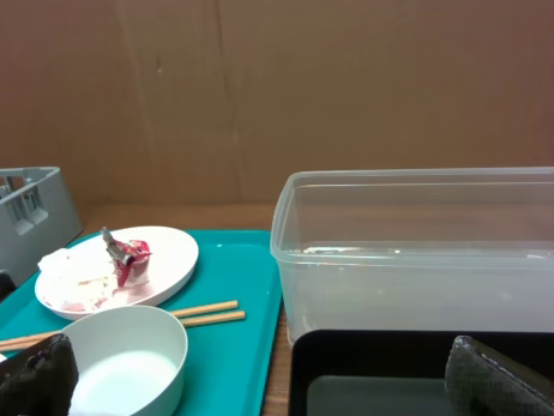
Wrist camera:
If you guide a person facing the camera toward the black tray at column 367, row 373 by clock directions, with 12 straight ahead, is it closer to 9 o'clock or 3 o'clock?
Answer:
9 o'clock
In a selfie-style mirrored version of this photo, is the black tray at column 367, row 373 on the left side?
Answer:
Yes
